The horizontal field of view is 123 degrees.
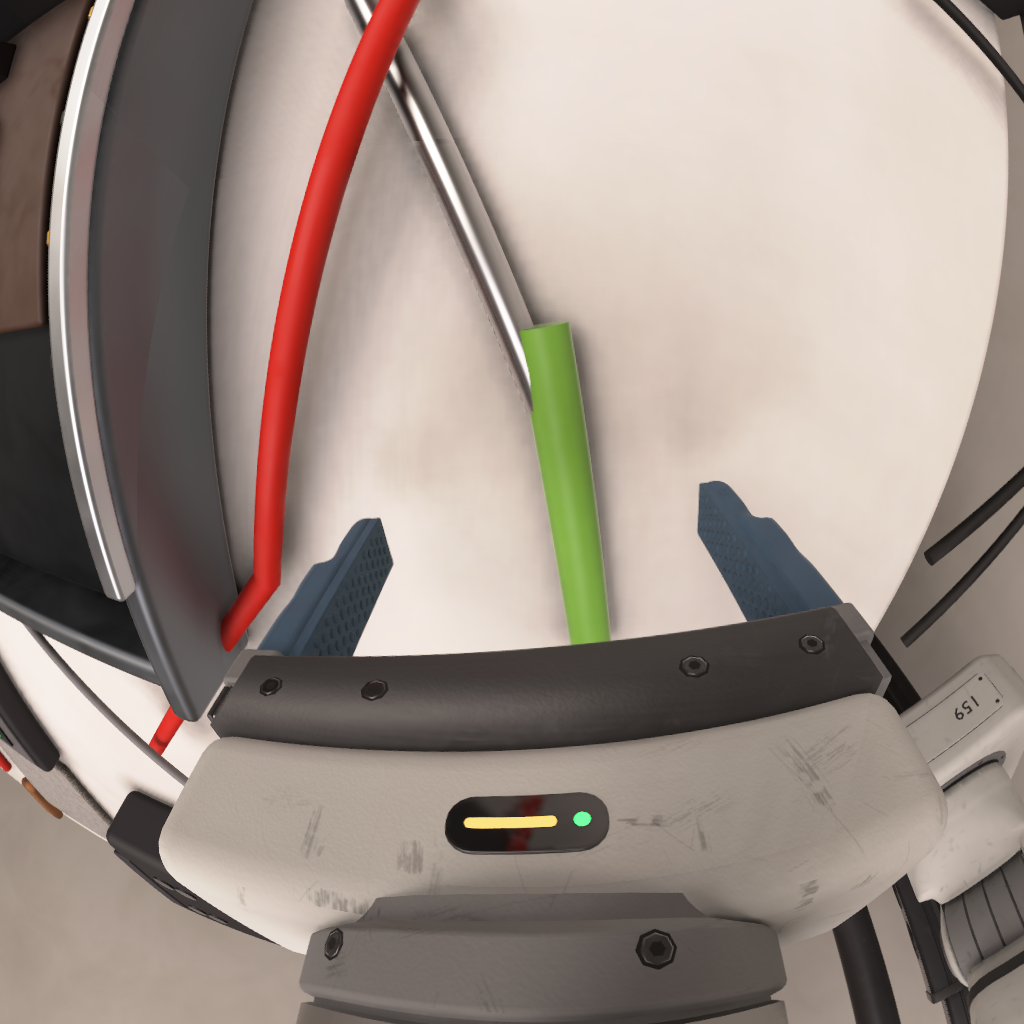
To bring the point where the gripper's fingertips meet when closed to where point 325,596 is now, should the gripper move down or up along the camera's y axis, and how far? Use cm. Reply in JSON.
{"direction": "down", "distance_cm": 1.8}

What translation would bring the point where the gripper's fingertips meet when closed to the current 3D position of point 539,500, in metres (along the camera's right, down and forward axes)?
(0.002, -0.009, 0.037)

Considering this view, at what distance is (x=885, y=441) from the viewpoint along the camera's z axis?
7.03 inches

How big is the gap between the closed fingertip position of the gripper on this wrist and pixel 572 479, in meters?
0.023

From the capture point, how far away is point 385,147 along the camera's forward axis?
138 mm

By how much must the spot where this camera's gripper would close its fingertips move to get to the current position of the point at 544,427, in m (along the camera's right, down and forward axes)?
(0.002, -0.034, 0.004)

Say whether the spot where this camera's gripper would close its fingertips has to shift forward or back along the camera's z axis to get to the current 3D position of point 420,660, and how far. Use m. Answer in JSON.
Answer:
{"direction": "back", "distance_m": 0.087}

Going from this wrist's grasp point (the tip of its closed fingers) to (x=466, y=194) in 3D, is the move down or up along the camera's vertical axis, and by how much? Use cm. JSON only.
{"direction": "up", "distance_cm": 11.1}

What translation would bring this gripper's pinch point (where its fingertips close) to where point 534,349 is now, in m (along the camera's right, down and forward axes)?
(-0.002, -0.059, -0.009)

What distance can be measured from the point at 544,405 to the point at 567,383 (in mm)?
11

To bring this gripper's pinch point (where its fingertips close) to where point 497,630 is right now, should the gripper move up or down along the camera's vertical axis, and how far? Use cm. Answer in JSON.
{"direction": "down", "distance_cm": 5.4}

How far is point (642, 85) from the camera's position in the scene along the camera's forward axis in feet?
0.402

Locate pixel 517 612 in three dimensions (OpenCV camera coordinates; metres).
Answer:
(0.003, 0.049, 0.227)

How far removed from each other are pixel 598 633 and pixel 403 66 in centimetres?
24.3

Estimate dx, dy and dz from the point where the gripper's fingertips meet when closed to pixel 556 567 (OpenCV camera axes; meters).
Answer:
(0.010, 0.021, 0.051)

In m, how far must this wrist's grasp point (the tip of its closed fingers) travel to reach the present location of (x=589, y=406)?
0.053

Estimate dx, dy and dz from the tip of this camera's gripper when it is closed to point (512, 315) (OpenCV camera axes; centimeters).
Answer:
(-1.0, -7.1, -1.1)

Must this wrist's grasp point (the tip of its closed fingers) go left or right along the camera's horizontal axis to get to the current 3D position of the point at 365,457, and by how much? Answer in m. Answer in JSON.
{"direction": "left", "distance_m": 0.072}

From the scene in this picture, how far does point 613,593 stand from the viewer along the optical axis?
220 millimetres
